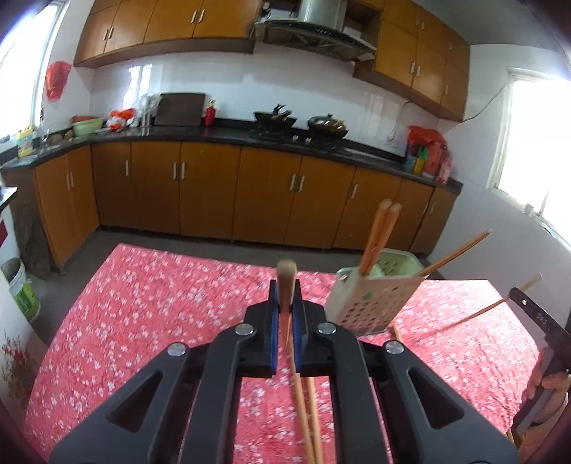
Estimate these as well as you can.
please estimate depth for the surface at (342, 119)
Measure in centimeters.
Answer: 167.0 centimeters
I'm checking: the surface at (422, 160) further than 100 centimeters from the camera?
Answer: Yes
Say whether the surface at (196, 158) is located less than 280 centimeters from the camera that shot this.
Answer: Yes
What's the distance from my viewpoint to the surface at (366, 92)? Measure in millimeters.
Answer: 1556 millimeters
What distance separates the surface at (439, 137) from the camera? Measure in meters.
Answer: 1.592 meters
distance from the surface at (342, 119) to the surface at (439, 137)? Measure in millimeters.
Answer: 1014 millimeters
